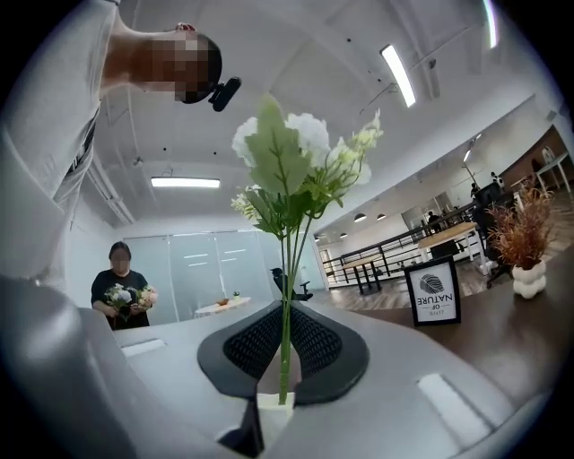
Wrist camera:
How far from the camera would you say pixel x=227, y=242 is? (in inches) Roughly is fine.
124 in, roughly.
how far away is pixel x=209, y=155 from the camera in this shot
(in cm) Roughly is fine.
Close to 241 cm.
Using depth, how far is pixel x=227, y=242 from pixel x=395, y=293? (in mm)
Close to 3675 mm.
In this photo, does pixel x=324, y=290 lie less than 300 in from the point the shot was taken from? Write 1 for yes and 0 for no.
1
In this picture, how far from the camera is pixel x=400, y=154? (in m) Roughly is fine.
Somewhere near 2.23 m.
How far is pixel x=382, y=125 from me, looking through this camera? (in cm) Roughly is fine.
I'd estimate 237 cm.
